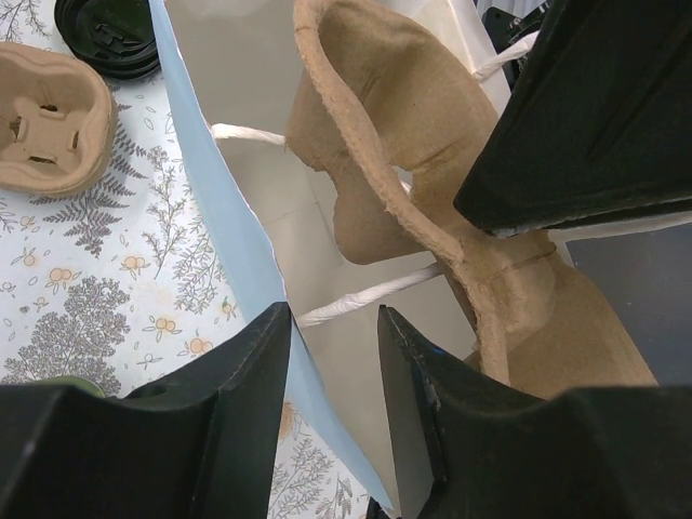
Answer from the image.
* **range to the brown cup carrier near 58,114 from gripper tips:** 33.6 cm
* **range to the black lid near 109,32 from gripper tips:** 36.0 cm
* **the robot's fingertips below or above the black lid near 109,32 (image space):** below
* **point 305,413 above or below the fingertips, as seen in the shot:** below
